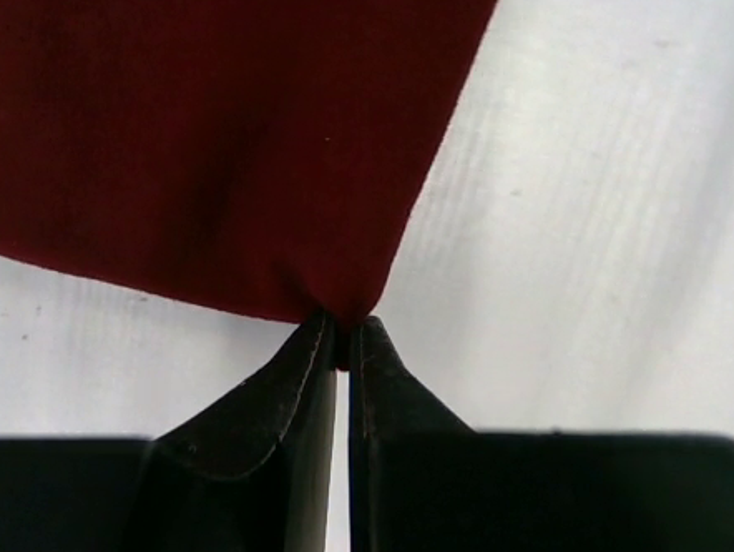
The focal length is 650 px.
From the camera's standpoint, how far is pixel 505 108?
0.169m

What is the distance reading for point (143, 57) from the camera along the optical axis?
14.4 centimetres

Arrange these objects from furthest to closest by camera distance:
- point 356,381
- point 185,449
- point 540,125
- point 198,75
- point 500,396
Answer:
point 500,396, point 540,125, point 198,75, point 356,381, point 185,449

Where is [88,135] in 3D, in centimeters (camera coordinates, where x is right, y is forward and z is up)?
(-6.5, 15.0, 3.3)

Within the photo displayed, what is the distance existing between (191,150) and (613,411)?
15.4cm

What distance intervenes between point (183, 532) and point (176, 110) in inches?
4.97

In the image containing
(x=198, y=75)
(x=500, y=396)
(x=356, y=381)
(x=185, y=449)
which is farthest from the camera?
(x=500, y=396)

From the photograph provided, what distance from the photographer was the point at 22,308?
16.8 centimetres

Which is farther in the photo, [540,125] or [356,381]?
[540,125]

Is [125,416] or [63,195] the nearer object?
[63,195]

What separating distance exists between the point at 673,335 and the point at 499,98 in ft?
0.318

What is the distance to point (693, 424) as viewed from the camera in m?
0.219

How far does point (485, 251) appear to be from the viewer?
0.183 metres

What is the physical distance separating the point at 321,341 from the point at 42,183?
0.082 meters

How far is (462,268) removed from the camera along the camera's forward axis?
0.184 metres

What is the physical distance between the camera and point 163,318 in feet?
0.575

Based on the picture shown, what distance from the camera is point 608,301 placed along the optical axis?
19.6 cm

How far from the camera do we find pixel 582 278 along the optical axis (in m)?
0.191

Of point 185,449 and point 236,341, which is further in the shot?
point 236,341

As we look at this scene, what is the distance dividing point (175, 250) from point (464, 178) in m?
0.077

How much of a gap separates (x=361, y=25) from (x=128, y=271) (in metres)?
0.083

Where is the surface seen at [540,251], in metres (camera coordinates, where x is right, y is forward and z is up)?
(0.050, 0.186, 0.007)

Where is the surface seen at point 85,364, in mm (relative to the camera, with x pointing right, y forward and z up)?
(-76, 176, -24)
